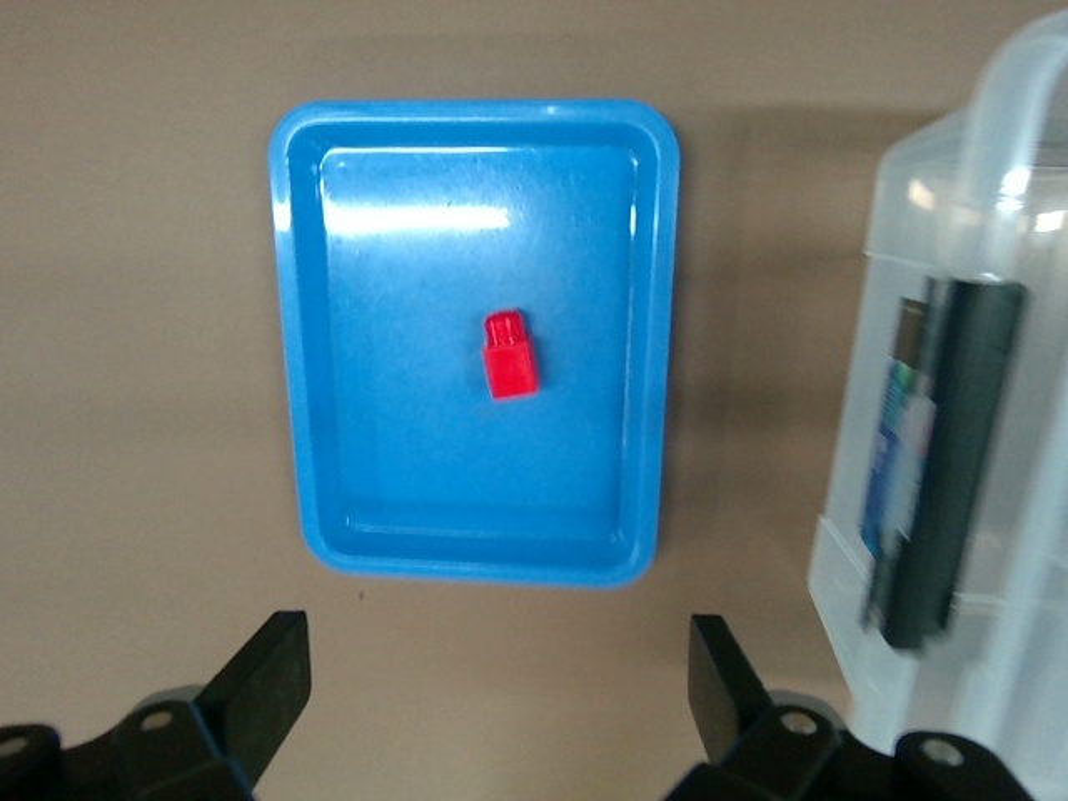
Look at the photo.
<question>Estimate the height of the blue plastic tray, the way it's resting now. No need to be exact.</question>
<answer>3 cm.</answer>
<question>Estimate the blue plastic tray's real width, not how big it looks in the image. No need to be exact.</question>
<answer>26 cm.</answer>
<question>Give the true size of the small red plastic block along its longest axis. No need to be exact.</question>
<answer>6 cm.</answer>
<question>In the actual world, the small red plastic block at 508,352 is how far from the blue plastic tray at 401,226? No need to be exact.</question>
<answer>12 cm.</answer>
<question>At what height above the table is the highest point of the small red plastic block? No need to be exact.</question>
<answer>3 cm.</answer>
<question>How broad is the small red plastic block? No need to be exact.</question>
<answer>4 cm.</answer>
